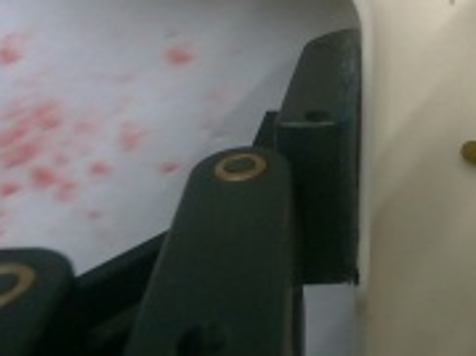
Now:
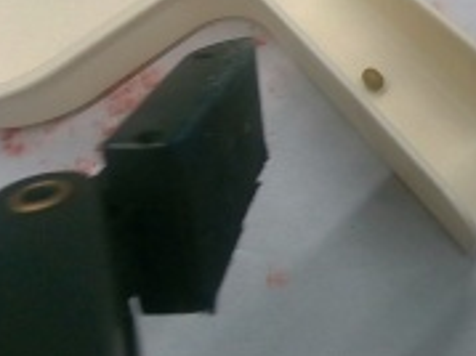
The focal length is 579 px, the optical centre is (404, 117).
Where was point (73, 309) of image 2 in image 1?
on the gripper
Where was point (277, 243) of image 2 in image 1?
hidden
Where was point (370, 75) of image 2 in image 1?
moved
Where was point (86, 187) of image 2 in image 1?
on the gripper
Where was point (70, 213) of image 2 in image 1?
on the gripper
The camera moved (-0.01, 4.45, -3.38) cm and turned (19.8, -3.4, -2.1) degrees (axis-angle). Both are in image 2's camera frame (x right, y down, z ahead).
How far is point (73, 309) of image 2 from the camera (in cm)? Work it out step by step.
Same point in image 1: it moves with the camera, so can't triangulate
Depth by eye ≈ 5.1 cm
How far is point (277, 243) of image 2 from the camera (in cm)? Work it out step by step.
Same point in image 1: hidden, so can't triangulate
Depth by eye ≈ 12.5 cm
